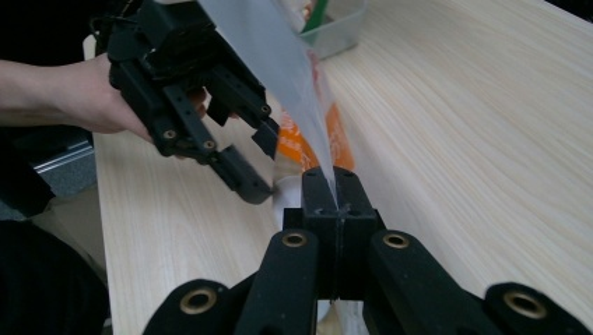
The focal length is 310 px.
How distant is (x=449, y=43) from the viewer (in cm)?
38.2

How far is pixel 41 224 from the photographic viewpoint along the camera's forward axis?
0.392 metres

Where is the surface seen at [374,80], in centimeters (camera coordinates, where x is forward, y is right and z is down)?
(35.8, 9.2, -10.3)

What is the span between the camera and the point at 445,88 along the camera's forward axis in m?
0.339

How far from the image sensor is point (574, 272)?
222 mm

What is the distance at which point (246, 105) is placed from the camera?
213mm

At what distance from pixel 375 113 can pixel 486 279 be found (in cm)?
18.4

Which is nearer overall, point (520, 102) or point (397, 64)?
point (520, 102)

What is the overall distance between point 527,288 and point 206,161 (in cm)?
16.6

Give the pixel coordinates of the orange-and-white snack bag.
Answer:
[308,140]

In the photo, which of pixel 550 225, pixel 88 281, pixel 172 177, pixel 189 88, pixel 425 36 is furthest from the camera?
pixel 425 36

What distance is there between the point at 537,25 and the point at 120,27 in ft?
1.543

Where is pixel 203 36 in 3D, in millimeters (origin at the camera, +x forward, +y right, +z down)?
(190, -58, -82)

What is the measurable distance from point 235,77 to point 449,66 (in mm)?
272

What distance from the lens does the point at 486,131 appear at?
11.79 inches

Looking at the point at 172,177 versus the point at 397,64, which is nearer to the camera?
the point at 172,177

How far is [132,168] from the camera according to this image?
32.3 centimetres

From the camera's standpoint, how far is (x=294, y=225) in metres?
0.089
